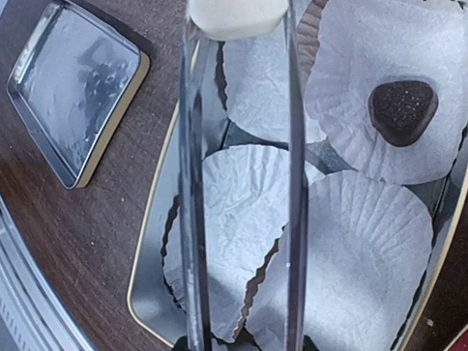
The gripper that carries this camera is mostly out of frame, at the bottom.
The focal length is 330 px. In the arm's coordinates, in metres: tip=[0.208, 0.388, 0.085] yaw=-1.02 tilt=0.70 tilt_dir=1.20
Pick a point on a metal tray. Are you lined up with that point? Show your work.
Metal tray: at (78, 73)
Where the gripper would land if lowered straight down: (306, 300)
Offset right in the image ≈ -0.185 m
Offset up in the image ≈ 0.163 m
Image right, in the arm's axes = (cos(yaw), sin(yaw)) = (cos(-1.02), sin(-1.02)) = (0.523, -0.852)
Image up, in the arm's axes = (-sin(yaw), cos(yaw)) = (0.852, 0.523)
Move = offset right * image right + offset up * image up = -0.185 * (0.523, -0.852) + 0.163 * (0.852, 0.523) = (0.042, 0.243) m
Target = tip + move = (0.208, 0.388) + (0.042, 0.243) = (0.250, 0.631) m
Distance to move = sqrt(0.042^2 + 0.243^2) = 0.247 m
Lined up (within 0.02 m)? 0.247 >= 0.02, so no
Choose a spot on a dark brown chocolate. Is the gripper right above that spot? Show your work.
Dark brown chocolate: at (403, 104)
Where the gripper would land if lowered straight down: (306, 300)
Offset right in the image ≈ 0.051 m
Offset up in the image ≈ 0.086 m
Image right, in the arm's axes = (cos(yaw), sin(yaw)) = (cos(-1.02), sin(-1.02)) = (0.523, -0.852)
Image up, in the arm's axes = (-sin(yaw), cos(yaw)) = (0.852, 0.523)
Move = offset right * image right + offset up * image up = 0.051 * (0.523, -0.852) + 0.086 * (0.852, 0.523) = (0.100, 0.002) m
Target = tip + move = (0.208, 0.388) + (0.100, 0.002) = (0.308, 0.390) m
Distance to move = sqrt(0.100^2 + 0.002^2) = 0.100 m
Lined up (within 0.02 m)? 0.100 >= 0.02, so no
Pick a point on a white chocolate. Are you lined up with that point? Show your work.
White chocolate: at (240, 2)
Where the gripper would land if lowered straight down: (306, 300)
Offset right in the image ≈ 0.009 m, ignoring height (the point only appears left of the landing spot because of the viewpoint)
Offset up in the image ≈ 0.104 m
Image right, in the arm's axes = (cos(yaw), sin(yaw)) = (cos(-1.02), sin(-1.02)) = (0.523, -0.852)
Image up, in the arm's axes = (-sin(yaw), cos(yaw)) = (0.852, 0.523)
Move = offset right * image right + offset up * image up = 0.009 * (0.523, -0.852) + 0.104 * (0.852, 0.523) = (0.093, 0.047) m
Target = tip + move = (0.208, 0.388) + (0.093, 0.047) = (0.301, 0.435) m
Distance to move = sqrt(0.093^2 + 0.047^2) = 0.104 m
Lined up (within 0.02 m)? 0.104 >= 0.02, so no
